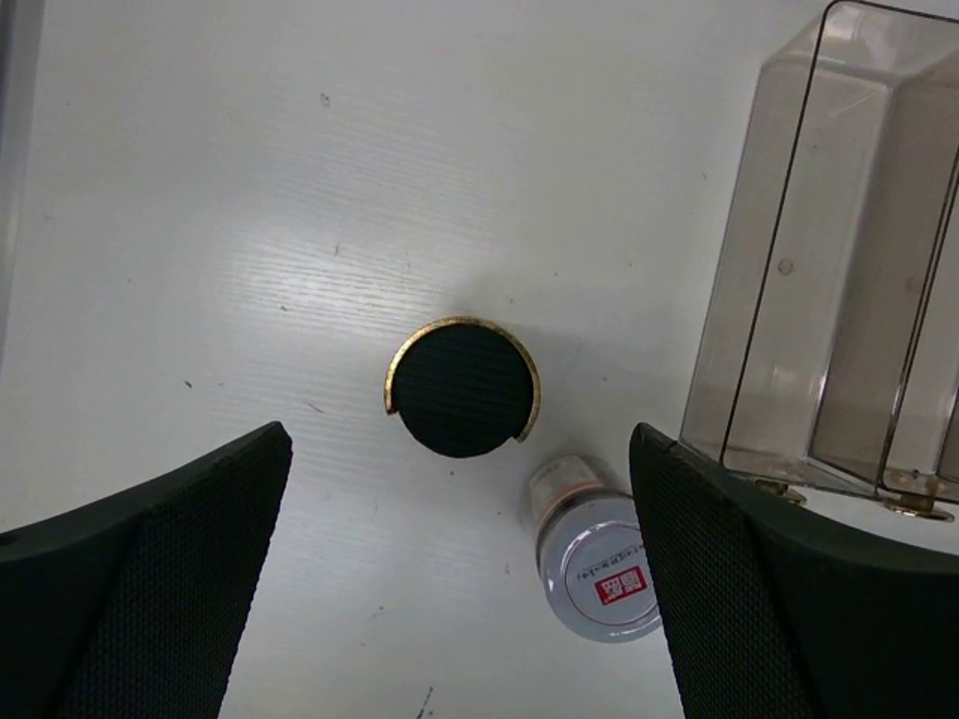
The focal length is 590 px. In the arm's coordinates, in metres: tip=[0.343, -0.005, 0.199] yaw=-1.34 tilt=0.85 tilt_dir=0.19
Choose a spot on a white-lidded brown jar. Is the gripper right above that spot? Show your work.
White-lidded brown jar: at (591, 550)
Where the gripper would land: (455, 424)
Error right in the picture: about 0.058 m
Error up in the picture: about -0.064 m
Picture right, in the arm's axes = (cos(yaw), sin(yaw)) = (cos(-1.34), sin(-1.34)) = (0.229, -0.973)
Picture up, in the arm's axes = (-sin(yaw), cos(yaw)) = (0.973, 0.229)
Move = error right * picture right + error up * picture up = 0.058 * (0.229, -0.973) + (-0.064) * (0.973, 0.229) = (-0.049, -0.071) m
Target = tip + move = (0.343, -0.005) + (-0.049, -0.071) = (0.294, -0.076) m
Length of the move = sqrt((-0.049)^2 + (-0.071)^2) = 0.086 m
Lined up (within 0.02 m)? 0.086 >= 0.02, so no
